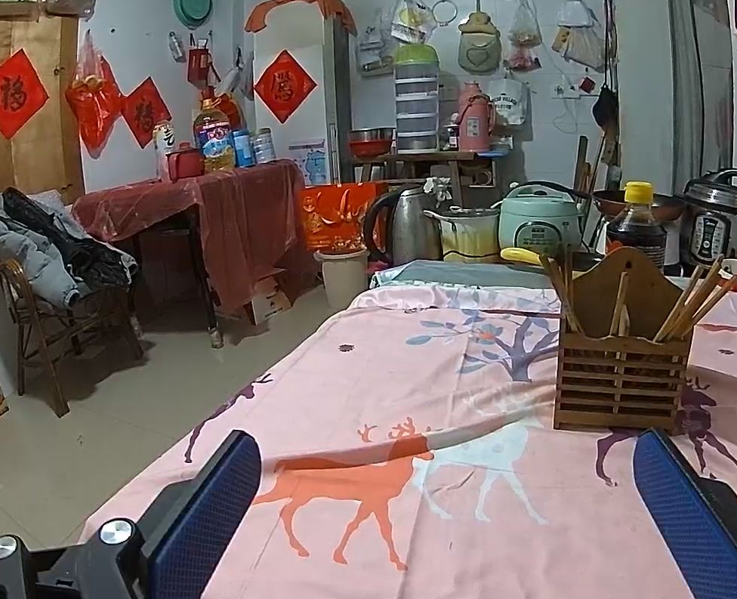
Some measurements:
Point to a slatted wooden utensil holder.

(621, 375)

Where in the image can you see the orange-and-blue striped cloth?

I can't find the orange-and-blue striped cloth in this picture.

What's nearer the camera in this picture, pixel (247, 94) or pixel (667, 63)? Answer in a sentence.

I'd say pixel (667, 63).

